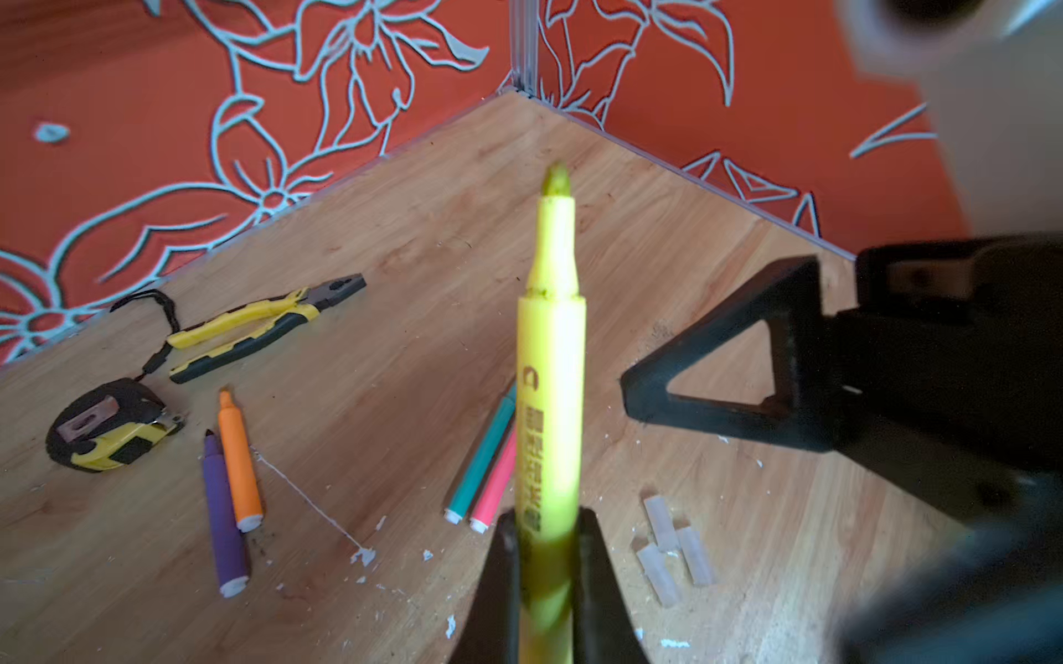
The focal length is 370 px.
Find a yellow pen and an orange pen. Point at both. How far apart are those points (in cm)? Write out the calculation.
Yellow pen: at (551, 307), depth ≈ 7.3 cm
Orange pen: at (230, 420), depth ≈ 30.9 cm
Gap across the image ≈ 27.2 cm
Depth gap = 30.9 - 7.3 = 23.6 cm
Total distance = √(gap across the image² + depth gap²) = √(27.2² + 23.6²) = 36.0 cm
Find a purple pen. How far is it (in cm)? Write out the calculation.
Position in the image: (230, 559)
Edge pixels: (212, 431), (235, 595)
Span in pixels = √((235 - 212)² + (595 - 431)²) = 166 px
Real span ≈ 11.9 cm
Depth = focal length · real span / span in pixels = 370 · 11.9 / 166 = 26.5 cm
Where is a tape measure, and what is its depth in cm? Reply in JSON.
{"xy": [116, 420], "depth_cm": 28.6}
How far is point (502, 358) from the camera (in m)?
0.362
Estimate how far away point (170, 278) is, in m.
0.408
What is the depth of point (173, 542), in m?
0.273
